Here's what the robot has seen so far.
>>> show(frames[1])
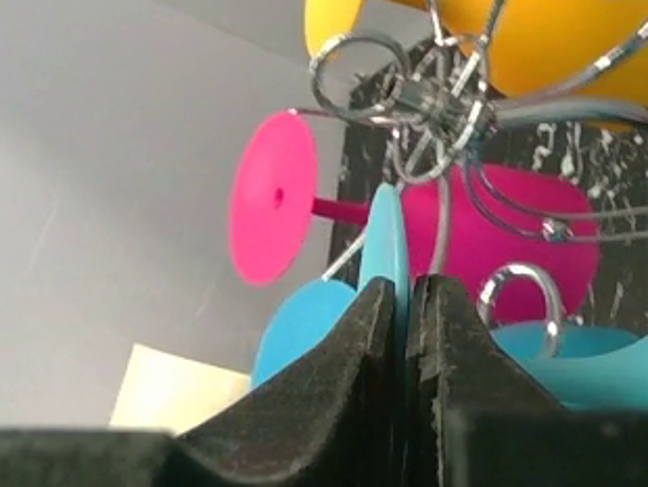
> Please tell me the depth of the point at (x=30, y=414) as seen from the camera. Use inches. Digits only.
34.8
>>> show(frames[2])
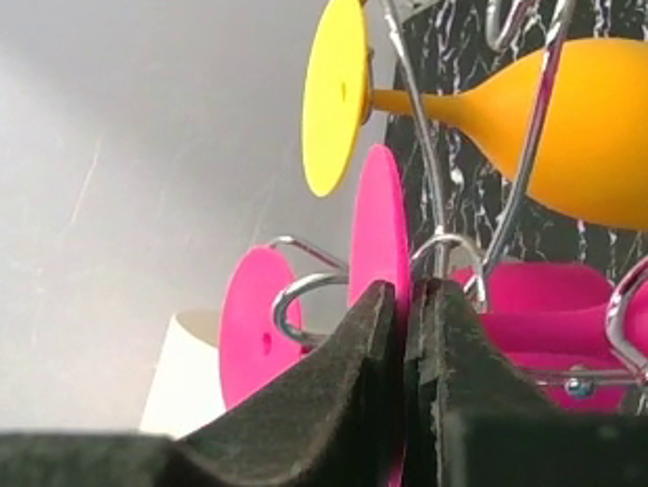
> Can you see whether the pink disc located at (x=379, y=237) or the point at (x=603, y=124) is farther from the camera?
point at (x=603, y=124)
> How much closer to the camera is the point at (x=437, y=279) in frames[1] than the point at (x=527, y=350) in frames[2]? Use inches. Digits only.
1.2
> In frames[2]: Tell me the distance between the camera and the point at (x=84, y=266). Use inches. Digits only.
35.5
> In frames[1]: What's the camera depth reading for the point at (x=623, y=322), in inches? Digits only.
23.4
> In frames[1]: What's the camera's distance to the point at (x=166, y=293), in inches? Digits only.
38.5
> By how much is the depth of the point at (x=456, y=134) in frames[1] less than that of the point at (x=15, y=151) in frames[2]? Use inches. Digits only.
23.6
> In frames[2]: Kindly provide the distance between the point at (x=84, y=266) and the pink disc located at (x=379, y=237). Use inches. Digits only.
31.0
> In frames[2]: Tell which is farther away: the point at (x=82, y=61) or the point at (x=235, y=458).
point at (x=82, y=61)
